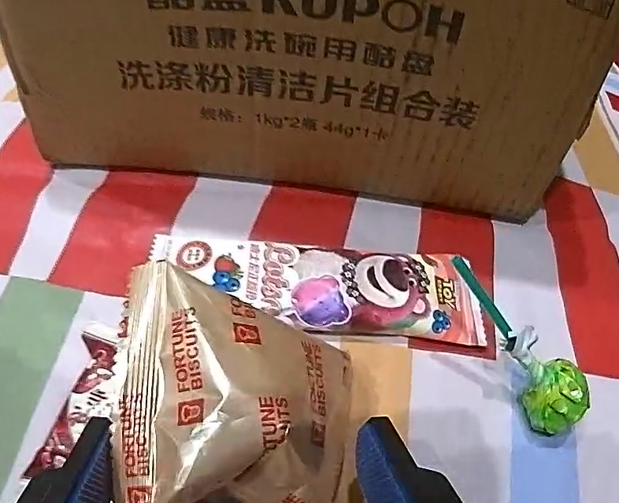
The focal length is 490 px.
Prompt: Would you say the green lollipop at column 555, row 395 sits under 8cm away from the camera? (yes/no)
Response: no

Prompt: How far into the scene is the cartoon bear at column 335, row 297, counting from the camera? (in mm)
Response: 168mm

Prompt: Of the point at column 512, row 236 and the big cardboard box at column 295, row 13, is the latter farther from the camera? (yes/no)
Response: no

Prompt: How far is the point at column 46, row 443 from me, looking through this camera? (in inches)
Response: 4.7in

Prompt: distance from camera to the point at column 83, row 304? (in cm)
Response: 16.8cm

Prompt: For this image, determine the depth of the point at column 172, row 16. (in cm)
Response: 14.4cm

